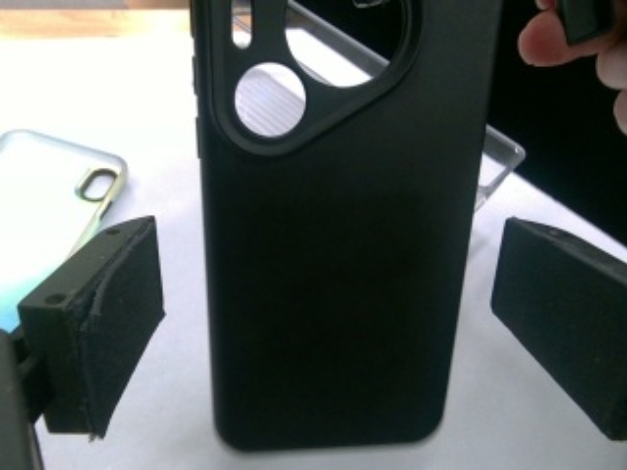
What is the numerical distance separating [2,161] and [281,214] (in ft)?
0.728

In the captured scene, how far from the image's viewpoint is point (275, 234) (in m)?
0.095

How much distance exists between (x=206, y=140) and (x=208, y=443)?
13.4cm

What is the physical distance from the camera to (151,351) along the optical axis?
18.8 cm

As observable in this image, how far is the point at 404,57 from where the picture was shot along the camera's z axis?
99 millimetres

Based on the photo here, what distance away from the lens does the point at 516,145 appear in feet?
1.042

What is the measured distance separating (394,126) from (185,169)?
0.214 m

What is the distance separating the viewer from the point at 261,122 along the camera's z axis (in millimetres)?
354

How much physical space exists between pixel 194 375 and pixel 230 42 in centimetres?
14.5

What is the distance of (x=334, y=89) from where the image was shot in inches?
3.73

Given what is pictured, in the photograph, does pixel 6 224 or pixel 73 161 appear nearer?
pixel 6 224

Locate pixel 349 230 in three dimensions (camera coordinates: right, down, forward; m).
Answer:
(0.008, -0.001, 0.096)

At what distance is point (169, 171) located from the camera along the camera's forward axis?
0.899 feet

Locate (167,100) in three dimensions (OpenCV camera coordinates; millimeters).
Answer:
(-117, -107, 330)

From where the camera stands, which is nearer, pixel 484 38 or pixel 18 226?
pixel 484 38

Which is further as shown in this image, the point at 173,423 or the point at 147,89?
the point at 147,89

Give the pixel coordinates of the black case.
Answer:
(339,257)

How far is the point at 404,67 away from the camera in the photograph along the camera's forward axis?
3.86 inches
